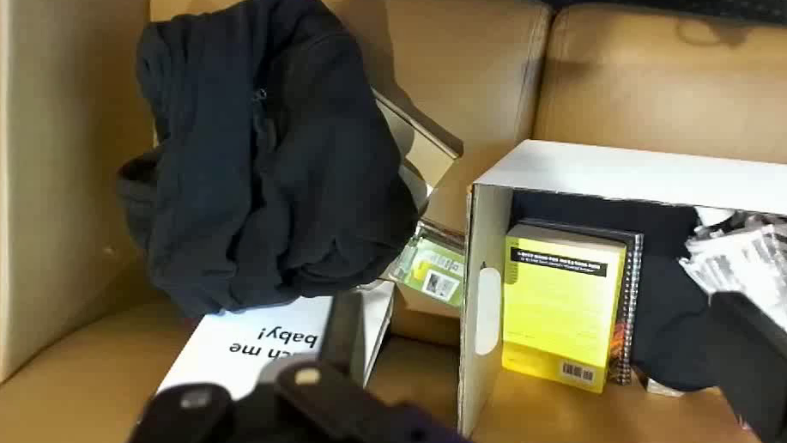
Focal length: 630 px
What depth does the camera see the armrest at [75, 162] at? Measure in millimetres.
807 millimetres.
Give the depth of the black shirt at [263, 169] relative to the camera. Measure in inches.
28.1 inches.
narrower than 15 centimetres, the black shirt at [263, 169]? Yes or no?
No.
